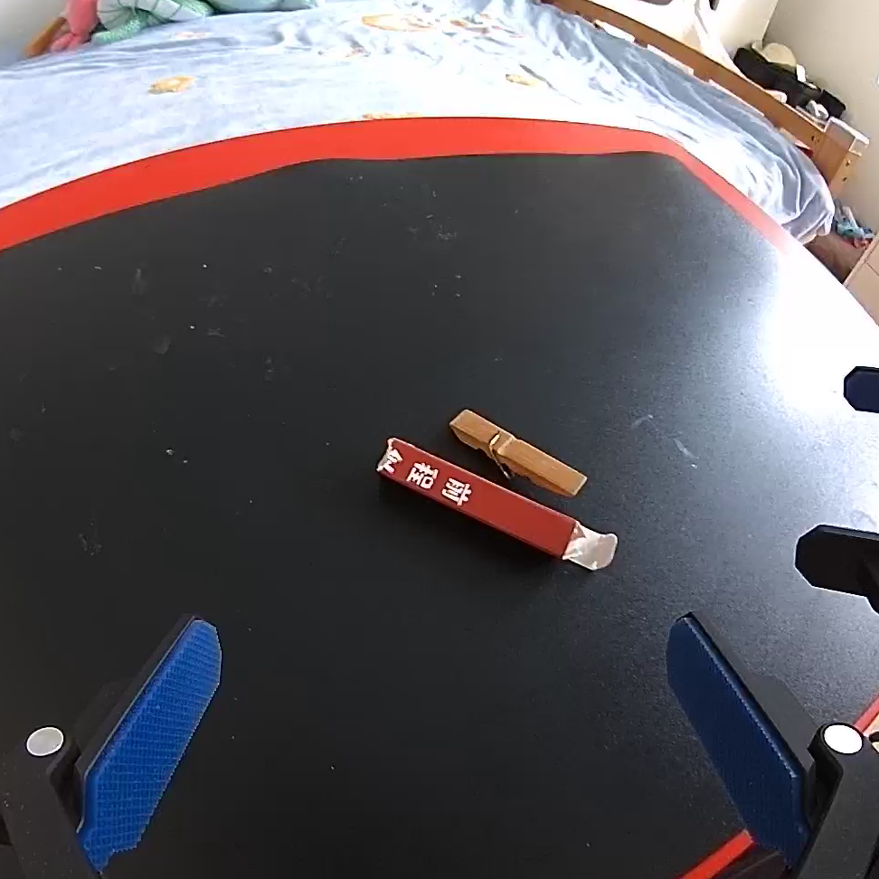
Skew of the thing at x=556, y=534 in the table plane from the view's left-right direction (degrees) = 21
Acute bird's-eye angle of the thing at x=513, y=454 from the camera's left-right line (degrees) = 38
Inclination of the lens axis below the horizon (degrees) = 54
